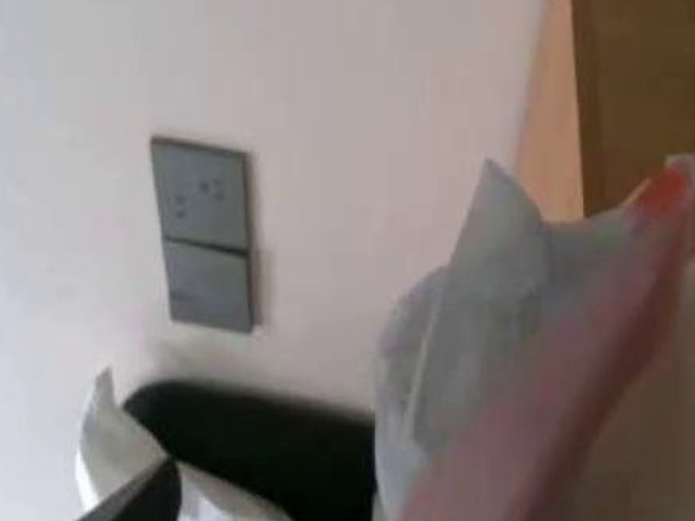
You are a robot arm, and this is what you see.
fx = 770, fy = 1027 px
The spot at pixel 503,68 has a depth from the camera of 614 mm.
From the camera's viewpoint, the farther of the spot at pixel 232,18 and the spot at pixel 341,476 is the spot at pixel 341,476.
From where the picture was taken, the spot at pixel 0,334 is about 904 mm away.
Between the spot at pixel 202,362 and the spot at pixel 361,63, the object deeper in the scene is the spot at pixel 202,362.
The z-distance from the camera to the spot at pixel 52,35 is 683 mm.
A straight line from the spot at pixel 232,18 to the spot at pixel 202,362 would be 334 mm long.
